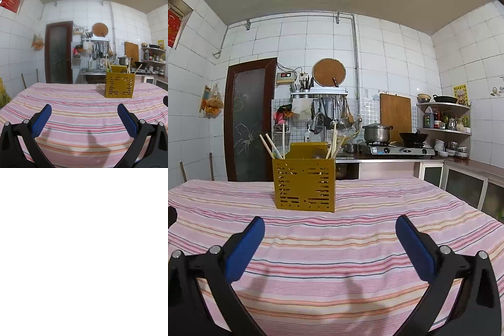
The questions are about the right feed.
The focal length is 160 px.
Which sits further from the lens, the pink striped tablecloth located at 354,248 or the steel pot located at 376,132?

steel pot

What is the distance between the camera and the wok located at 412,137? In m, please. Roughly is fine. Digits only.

1.4

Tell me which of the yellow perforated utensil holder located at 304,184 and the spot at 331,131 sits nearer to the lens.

yellow perforated utensil holder located at 304,184

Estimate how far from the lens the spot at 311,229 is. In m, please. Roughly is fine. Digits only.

0.3

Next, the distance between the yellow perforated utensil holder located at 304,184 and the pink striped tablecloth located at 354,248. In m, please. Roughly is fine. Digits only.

0.2

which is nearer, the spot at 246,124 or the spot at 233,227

spot at 233,227

